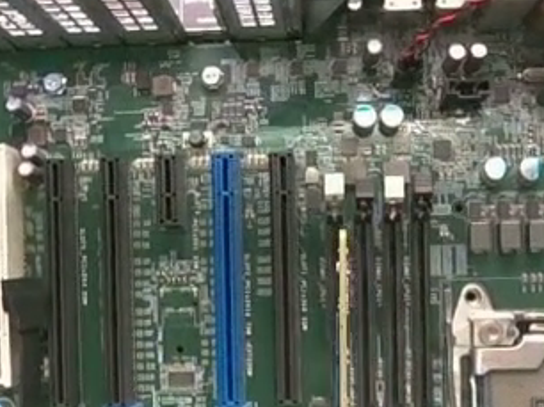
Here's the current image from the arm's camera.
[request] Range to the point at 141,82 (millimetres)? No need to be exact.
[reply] ~268 millimetres
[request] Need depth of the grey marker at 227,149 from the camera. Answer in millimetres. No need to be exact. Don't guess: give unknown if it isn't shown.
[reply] unknown
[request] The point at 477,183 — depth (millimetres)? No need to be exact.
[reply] ~253 millimetres
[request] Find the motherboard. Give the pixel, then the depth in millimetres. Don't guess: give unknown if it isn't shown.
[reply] 191,352, 255 millimetres
